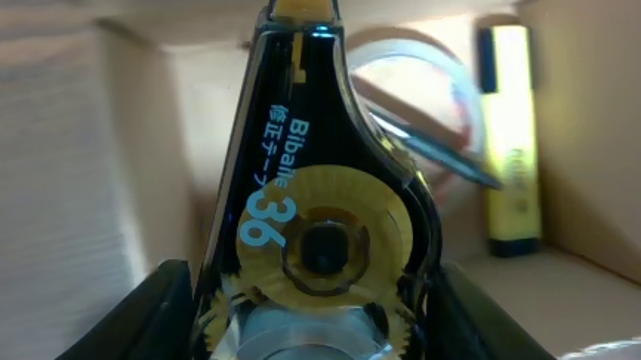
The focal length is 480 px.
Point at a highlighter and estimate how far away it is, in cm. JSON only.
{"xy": [512, 202], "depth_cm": 24.1}
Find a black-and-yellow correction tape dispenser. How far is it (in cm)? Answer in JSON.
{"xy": [332, 304], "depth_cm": 7.4}
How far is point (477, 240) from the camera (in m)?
0.250
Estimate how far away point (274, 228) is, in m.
0.072
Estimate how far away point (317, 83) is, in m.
0.066
